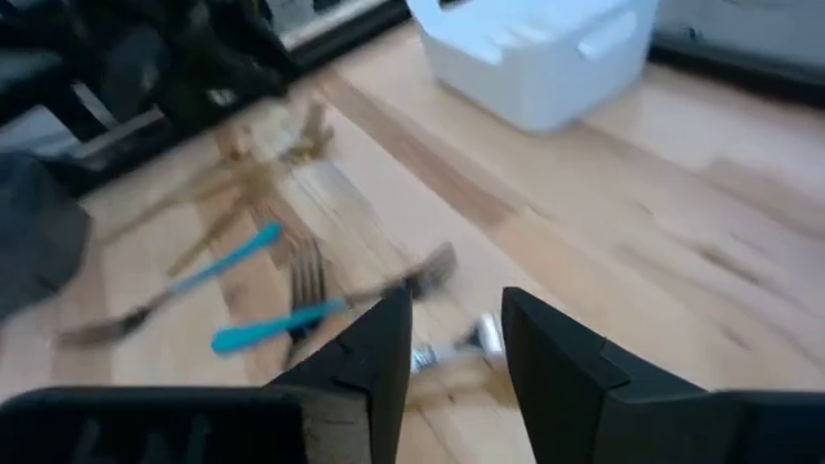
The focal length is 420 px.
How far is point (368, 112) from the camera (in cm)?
43.5
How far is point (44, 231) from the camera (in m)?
0.357
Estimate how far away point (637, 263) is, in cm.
23.8
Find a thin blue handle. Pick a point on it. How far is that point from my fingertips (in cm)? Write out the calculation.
Where the fingertips would meet: pixel (458, 305), depth ≈ 10.9 cm
Thin blue handle: pixel (233, 339), depth ≈ 27.7 cm
Forward = object depth − fingertip depth = 27.7 − 10.9 = 16.8 cm
Right of the fingertips ≈ -13.4 cm
Down from the fingertips ≈ 5.2 cm
Distance = √(forward² + right² + down²) = √(16.8² + (-13.4)² + 5.2²) = 22.1 cm
